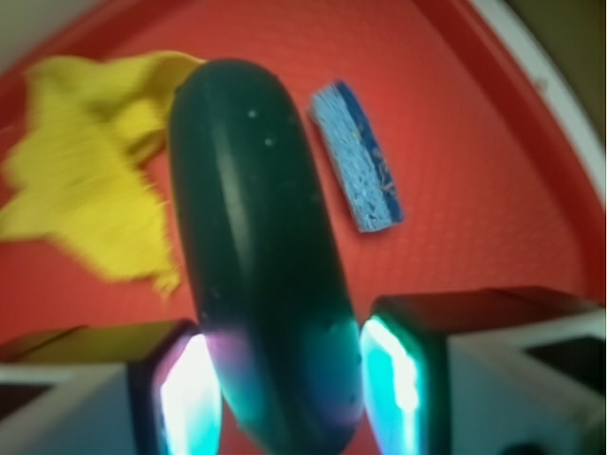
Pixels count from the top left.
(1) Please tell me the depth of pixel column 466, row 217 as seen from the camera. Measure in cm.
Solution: Estimated at 16.0 cm.
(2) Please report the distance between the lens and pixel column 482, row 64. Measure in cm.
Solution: Roughly 15.7 cm from the viewpoint.
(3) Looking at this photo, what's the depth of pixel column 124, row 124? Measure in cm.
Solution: Its depth is about 13.9 cm.
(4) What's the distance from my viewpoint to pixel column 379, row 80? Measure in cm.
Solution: It's 16.2 cm away.
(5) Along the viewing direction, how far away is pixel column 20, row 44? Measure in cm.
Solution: Roughly 14.0 cm.
